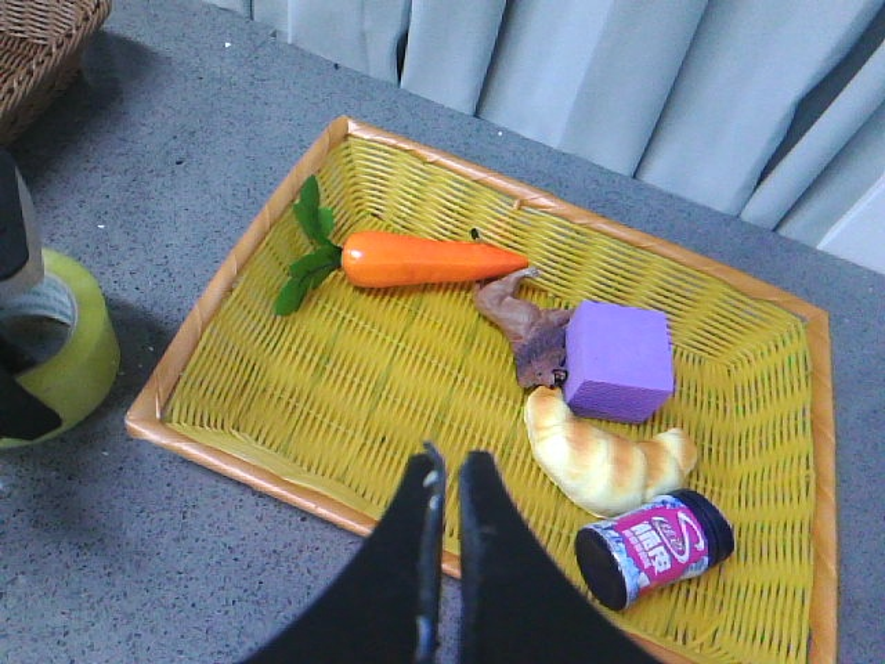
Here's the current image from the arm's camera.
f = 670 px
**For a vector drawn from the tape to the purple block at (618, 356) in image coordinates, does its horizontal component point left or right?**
Right.

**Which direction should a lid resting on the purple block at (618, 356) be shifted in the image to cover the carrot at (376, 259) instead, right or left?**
Left.

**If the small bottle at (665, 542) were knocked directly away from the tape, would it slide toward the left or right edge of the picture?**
Right.

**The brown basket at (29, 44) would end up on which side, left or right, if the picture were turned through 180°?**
Right.

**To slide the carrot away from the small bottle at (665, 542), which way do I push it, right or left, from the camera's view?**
Left.

